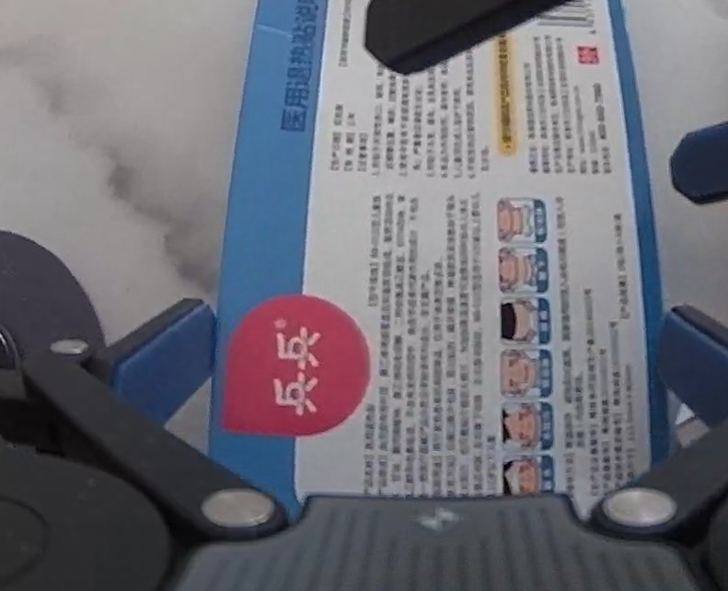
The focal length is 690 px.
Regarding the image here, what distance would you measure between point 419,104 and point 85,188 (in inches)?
4.00

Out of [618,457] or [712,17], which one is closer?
[618,457]

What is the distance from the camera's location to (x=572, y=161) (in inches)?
6.39

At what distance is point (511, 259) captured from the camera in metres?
0.16

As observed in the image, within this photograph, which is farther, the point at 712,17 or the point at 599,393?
the point at 712,17

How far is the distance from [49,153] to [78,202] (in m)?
0.02

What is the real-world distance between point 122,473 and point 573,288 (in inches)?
4.45

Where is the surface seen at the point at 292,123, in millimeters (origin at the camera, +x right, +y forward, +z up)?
(-18, 167, 42)

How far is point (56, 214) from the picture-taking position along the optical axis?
0.620ft

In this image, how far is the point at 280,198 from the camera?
163 millimetres

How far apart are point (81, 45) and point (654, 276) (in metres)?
0.19

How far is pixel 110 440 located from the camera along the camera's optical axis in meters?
0.08

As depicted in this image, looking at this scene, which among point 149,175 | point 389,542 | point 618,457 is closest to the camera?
point 389,542

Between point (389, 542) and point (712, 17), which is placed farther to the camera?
point (712, 17)

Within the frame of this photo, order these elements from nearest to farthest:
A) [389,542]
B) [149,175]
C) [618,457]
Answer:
[389,542] → [618,457] → [149,175]

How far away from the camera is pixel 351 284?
158 mm

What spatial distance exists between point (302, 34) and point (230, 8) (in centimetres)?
4.5

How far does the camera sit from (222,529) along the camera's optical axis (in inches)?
2.56

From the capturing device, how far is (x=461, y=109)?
167mm

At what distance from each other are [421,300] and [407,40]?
0.262ft

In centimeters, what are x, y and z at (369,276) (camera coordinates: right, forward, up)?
(0.1, 15.8, 0.4)

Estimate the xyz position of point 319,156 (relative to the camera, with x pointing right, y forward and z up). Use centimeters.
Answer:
(-1.1, 16.5, 3.4)

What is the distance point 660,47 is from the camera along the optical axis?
0.19 m
